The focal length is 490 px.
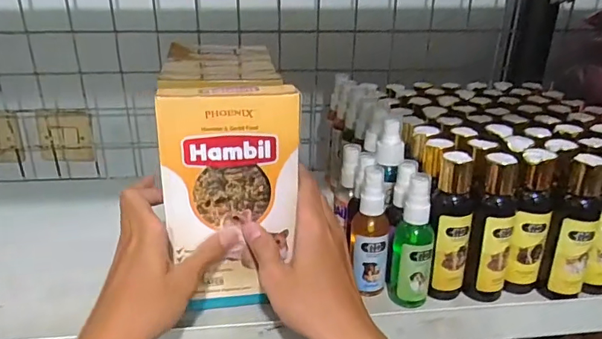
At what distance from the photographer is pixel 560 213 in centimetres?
41.6

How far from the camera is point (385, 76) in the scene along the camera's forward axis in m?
0.699

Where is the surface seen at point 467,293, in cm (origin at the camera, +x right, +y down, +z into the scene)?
(15.2, 11.3, 44.3)

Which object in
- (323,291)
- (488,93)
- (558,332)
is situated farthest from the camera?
(488,93)

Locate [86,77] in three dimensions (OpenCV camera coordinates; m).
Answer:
(-0.308, -0.132, 0.696)

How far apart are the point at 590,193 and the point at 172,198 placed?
346 mm

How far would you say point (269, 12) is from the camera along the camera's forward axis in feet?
2.115

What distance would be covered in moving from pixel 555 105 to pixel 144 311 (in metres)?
0.496

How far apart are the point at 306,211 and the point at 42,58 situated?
470mm

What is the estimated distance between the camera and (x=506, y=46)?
700mm

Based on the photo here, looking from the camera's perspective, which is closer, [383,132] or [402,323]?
[402,323]

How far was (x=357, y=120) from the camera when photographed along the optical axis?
542 millimetres

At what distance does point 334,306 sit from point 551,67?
1.946ft

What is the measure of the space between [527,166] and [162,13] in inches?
18.84

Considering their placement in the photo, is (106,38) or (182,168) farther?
(106,38)

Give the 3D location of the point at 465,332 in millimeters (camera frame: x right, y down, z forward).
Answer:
(141, 139, 414)

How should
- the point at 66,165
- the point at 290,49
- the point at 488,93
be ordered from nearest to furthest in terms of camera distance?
the point at 488,93
the point at 290,49
the point at 66,165

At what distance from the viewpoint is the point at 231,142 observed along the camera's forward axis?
1.244 ft

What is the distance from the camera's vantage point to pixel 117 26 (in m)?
0.633

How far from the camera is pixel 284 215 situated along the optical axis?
403mm

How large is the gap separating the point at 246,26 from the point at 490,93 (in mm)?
326

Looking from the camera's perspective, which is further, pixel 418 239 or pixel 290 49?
pixel 290 49

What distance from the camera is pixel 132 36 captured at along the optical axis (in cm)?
64.2
